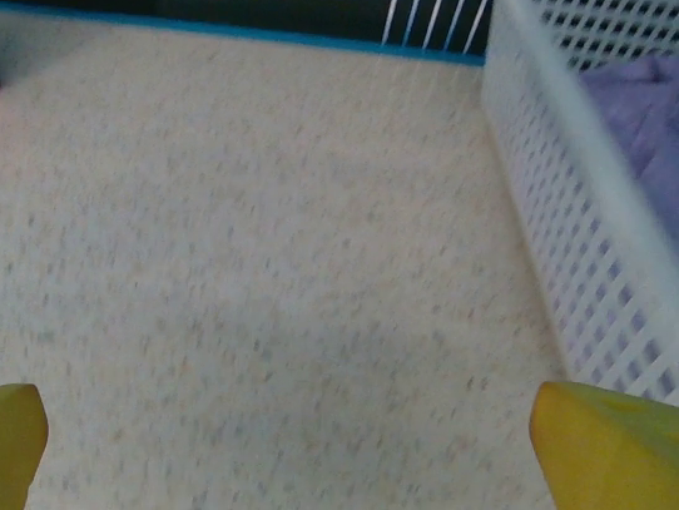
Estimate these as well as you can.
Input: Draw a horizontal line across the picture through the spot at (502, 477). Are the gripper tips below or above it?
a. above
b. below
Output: a
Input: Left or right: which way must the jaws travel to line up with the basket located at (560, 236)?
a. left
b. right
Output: b
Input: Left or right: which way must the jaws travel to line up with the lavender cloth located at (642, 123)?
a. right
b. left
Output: a
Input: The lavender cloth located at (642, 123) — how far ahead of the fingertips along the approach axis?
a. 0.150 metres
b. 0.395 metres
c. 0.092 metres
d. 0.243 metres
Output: d
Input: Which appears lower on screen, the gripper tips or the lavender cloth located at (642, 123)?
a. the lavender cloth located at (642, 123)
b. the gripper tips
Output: b
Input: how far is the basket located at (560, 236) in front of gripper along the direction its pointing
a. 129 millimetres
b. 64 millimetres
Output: a
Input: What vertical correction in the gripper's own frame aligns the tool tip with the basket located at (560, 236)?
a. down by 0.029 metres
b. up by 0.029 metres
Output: a
